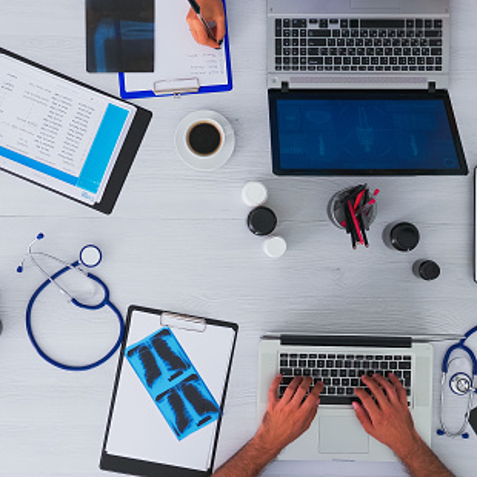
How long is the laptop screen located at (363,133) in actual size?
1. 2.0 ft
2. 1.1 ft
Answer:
2. 1.1 ft
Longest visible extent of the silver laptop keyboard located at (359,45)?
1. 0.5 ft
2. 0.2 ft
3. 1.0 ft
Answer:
3. 1.0 ft
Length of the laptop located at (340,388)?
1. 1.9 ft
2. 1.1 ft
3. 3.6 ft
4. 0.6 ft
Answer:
2. 1.1 ft
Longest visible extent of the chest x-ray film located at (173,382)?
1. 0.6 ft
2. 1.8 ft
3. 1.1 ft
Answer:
1. 0.6 ft
